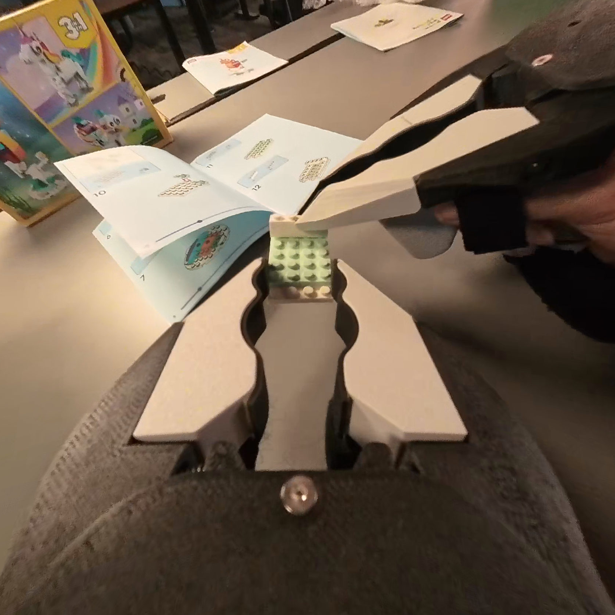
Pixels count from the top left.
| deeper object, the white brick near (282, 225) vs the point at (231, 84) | point at (231, 84) |
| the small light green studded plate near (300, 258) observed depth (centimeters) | 15.2 |
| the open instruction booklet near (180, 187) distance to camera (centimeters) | 21.7 |
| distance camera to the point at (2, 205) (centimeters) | 29.2 |
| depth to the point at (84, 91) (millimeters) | 283 |
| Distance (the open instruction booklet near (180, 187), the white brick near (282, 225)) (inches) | 4.5 |
